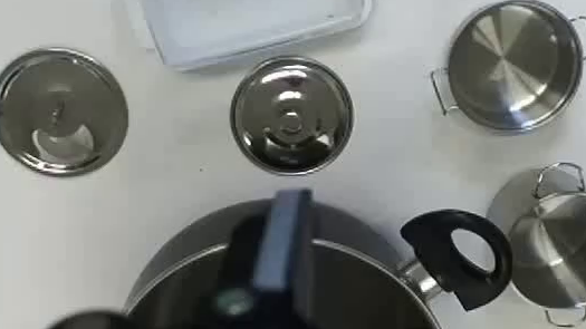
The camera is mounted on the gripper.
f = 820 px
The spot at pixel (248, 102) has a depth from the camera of 63 cm.
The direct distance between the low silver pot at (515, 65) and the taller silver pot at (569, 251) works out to 15 cm.
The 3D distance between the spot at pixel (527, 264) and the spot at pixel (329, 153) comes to 17 cm.
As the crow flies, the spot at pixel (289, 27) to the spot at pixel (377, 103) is 9 cm.
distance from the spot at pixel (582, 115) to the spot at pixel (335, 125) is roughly 20 cm
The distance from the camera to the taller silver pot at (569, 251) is 60 cm.
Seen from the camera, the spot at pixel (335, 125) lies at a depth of 63 cm.
